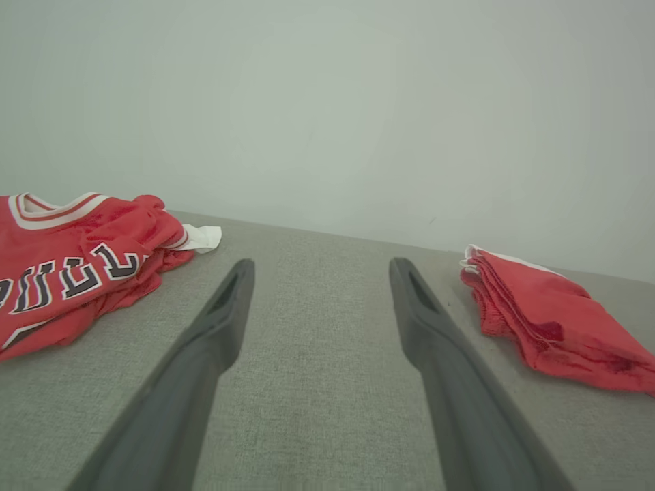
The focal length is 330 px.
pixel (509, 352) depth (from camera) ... 30.6 centimeters
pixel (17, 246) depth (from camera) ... 27.4 centimeters
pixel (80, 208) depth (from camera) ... 29.3 centimeters
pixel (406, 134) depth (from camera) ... 61.6 centimeters
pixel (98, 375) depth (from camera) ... 21.6 centimeters
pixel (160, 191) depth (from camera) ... 63.5 centimeters
